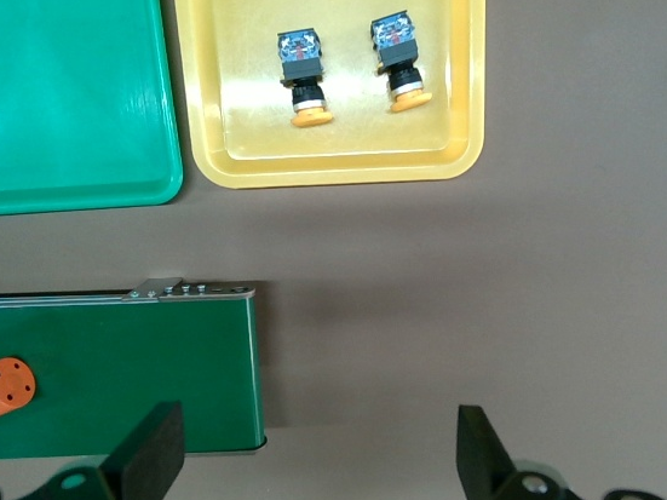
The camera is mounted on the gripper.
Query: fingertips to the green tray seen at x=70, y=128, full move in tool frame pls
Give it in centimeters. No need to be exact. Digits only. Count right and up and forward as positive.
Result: (-26, +14, +30)
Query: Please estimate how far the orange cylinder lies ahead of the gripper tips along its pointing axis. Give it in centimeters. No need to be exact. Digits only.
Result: 23
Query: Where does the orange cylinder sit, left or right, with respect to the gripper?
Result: left
